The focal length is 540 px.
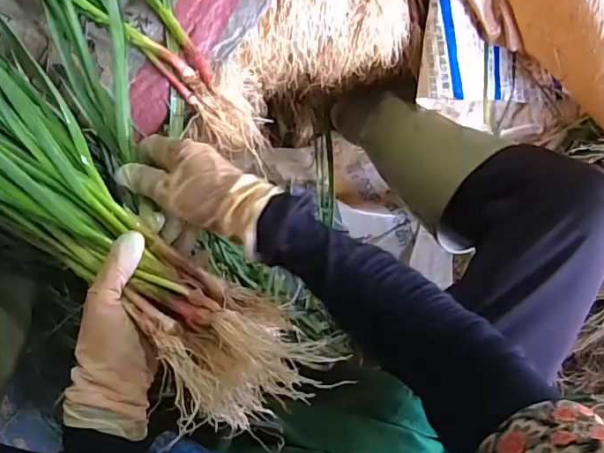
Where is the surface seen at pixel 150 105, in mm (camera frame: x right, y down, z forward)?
(-155, -125, 534)

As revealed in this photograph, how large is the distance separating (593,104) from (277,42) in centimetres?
44.2

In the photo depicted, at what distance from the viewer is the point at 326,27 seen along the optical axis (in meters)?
0.60

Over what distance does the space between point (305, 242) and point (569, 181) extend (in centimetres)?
26.2

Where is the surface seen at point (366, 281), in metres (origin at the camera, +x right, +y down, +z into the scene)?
(0.046, 0.039, 0.383)

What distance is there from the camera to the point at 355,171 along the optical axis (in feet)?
2.79

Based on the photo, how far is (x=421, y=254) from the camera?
2.715 ft

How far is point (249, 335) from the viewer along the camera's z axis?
37.2 centimetres

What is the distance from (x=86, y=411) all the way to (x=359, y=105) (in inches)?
23.21

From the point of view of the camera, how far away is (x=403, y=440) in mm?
429

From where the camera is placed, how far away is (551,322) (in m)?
0.44

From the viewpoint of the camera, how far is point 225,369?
0.39m

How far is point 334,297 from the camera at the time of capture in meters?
0.40

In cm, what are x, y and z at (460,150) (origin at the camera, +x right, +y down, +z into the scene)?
(18.5, -8.1, 60.2)

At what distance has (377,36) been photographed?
25.21 inches
